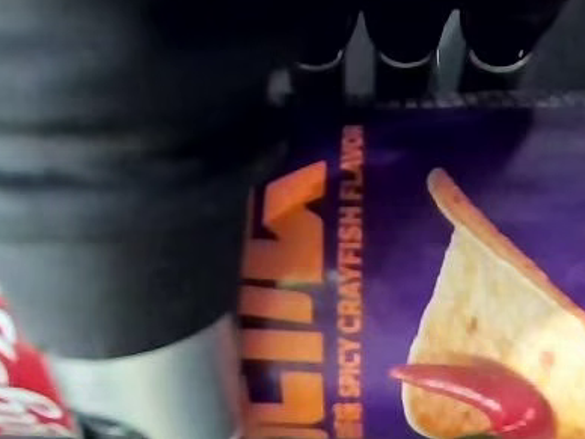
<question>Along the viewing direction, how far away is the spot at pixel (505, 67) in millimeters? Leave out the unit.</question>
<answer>107</answer>
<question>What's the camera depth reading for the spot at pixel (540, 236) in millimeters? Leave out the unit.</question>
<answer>73</answer>
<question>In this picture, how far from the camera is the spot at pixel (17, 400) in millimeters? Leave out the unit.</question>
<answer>84</answer>
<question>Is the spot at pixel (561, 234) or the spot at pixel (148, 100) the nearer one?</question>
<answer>spot at pixel (148, 100)</answer>
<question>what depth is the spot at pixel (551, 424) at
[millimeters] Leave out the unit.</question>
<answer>76</answer>
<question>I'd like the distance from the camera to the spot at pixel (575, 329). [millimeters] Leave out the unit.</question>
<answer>73</answer>
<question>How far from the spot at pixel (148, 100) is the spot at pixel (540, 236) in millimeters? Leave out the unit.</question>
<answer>63</answer>
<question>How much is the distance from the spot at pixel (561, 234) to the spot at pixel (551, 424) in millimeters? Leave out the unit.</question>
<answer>33</answer>
